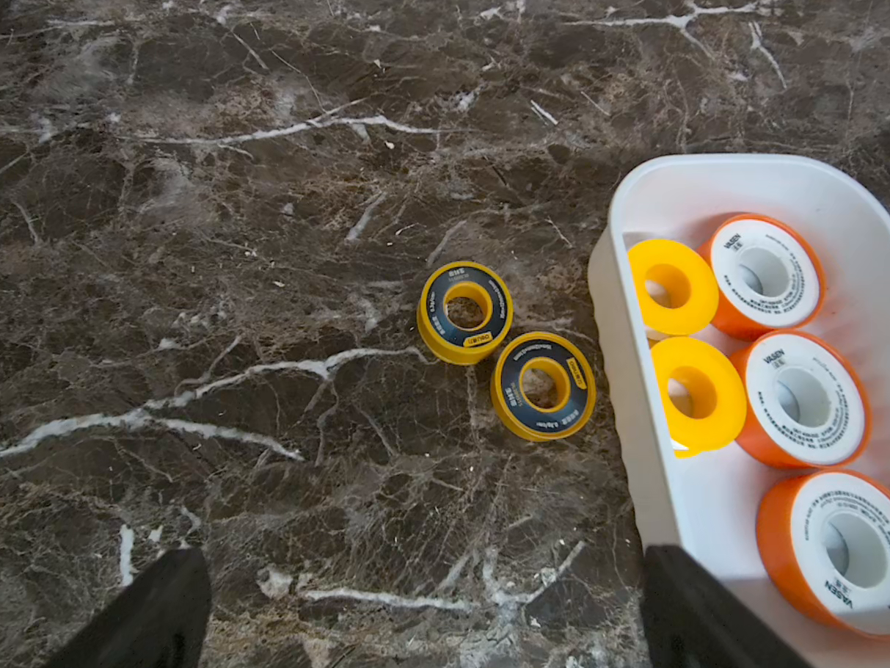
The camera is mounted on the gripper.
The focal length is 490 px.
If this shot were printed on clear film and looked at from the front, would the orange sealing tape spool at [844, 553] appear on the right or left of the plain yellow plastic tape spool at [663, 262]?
Right.
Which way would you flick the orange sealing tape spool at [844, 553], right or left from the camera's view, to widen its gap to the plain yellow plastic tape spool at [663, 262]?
Right.
